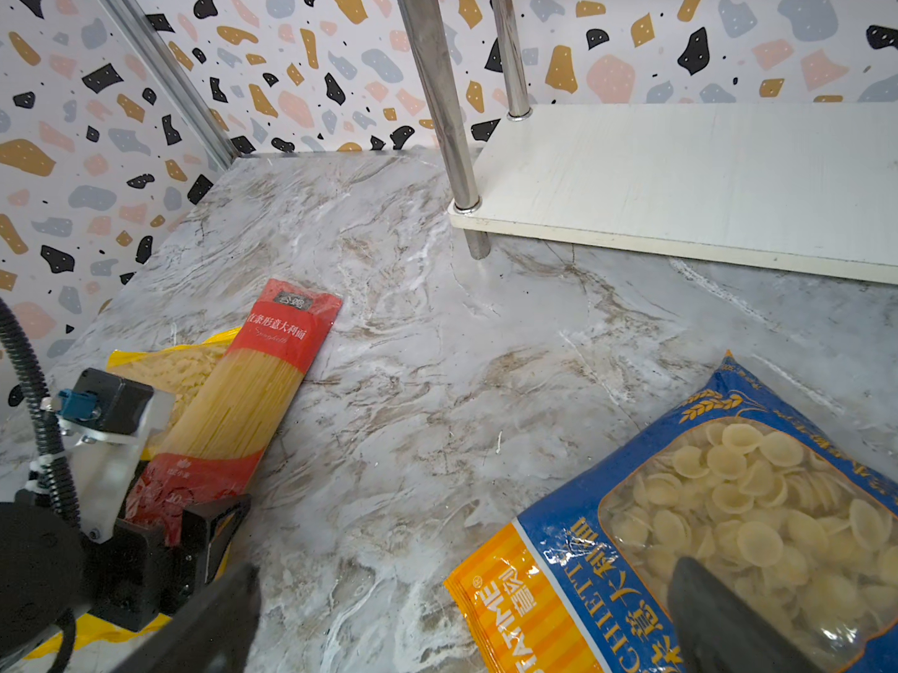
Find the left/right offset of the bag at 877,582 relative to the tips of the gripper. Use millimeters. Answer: Estimate: 206 mm to the right.
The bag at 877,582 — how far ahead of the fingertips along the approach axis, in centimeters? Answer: 7.1 cm in the pointing direction.
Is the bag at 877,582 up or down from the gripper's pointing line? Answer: It's down in the gripper's frame.
